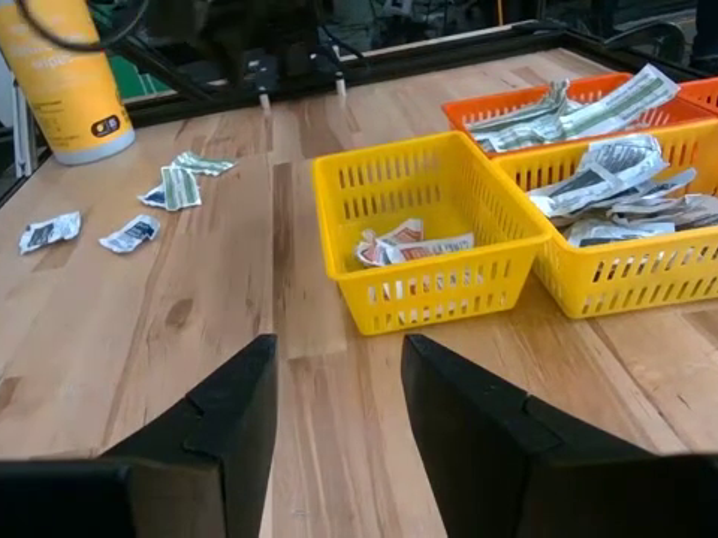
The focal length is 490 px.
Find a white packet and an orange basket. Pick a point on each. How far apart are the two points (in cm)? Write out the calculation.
White packet: at (54, 230), depth ≈ 46.3 cm
Orange basket: at (486, 106), depth ≈ 40.8 cm
Offset in the image plane ≈ 40.3 cm
Depth offset = 46.3 - 40.8 = 5.5 cm
Straight-line distance = √(offset in the image plane² + depth offset²) = √(40.3² + 5.5²) = 40.7 cm
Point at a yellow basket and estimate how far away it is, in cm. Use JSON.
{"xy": [427, 178], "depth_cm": 36.9}
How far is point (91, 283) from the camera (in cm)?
38.5
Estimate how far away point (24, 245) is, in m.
0.451
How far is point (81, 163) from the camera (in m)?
0.612
